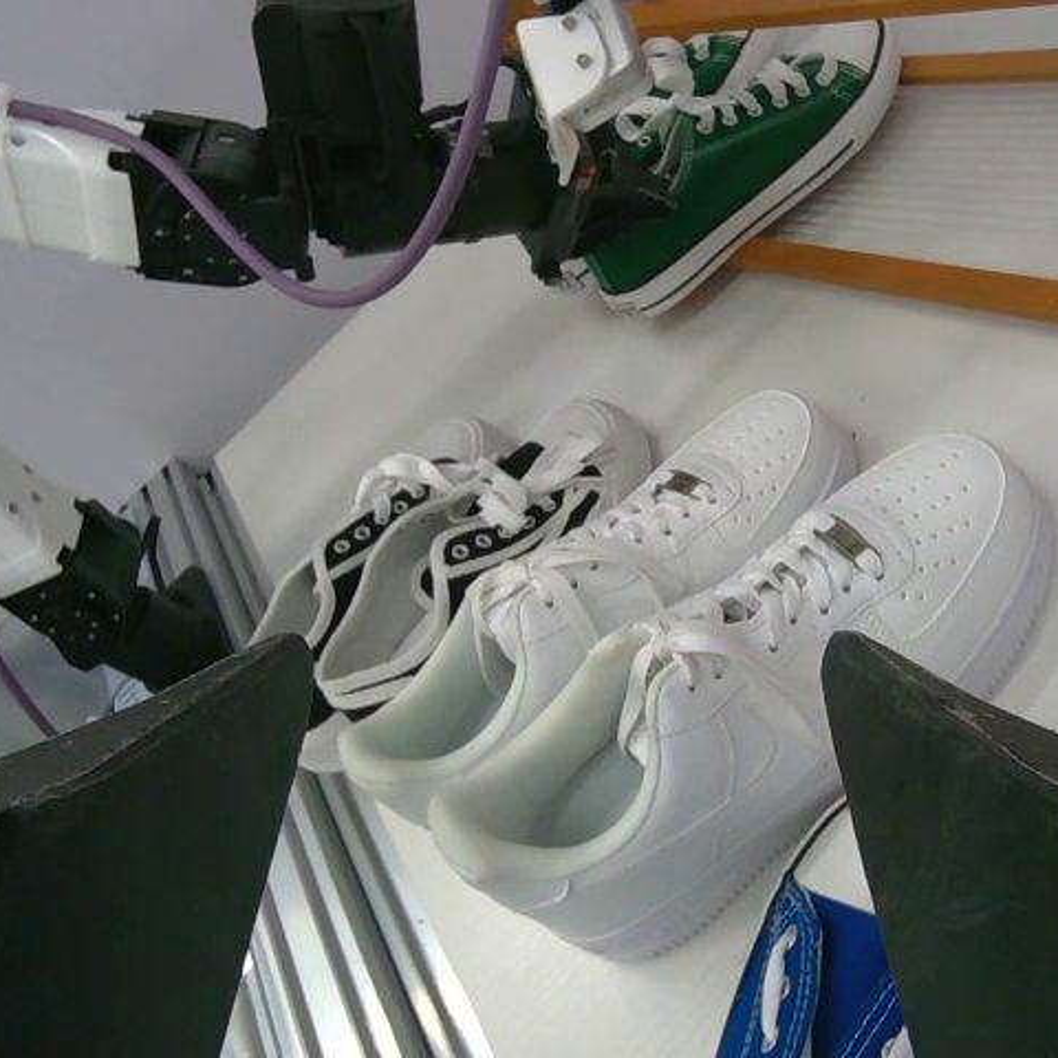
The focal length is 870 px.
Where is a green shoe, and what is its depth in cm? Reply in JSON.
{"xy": [746, 153], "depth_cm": 53.2}
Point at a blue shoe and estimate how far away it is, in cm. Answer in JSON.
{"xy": [814, 997], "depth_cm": 28.3}
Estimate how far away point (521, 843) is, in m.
0.34
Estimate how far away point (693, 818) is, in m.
0.31
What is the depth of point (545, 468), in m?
0.48
